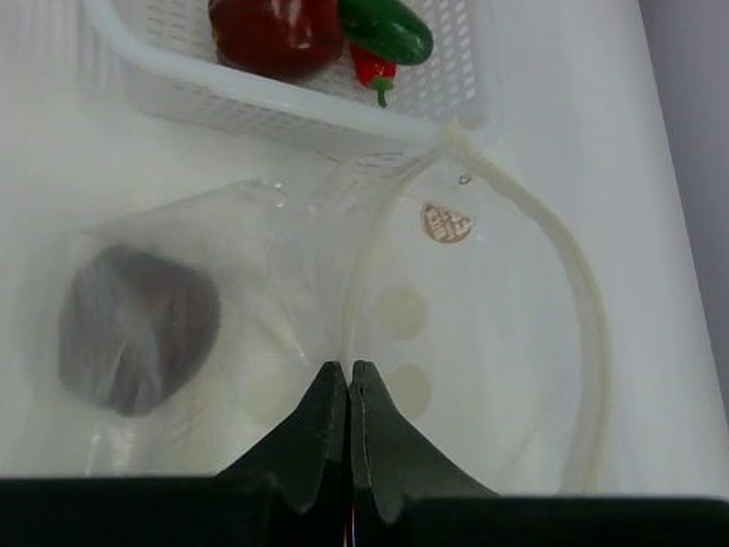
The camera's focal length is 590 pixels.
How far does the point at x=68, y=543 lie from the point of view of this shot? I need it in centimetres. roughly 3.1 centimetres
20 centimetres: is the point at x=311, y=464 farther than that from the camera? no
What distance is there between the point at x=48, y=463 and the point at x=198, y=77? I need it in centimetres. roughly 21.3 centimetres
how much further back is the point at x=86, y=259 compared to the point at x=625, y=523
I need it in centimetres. roughly 30.3 centimetres
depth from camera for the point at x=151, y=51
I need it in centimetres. roughly 28.1 centimetres
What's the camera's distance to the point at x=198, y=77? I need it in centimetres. roughly 29.2 centimetres
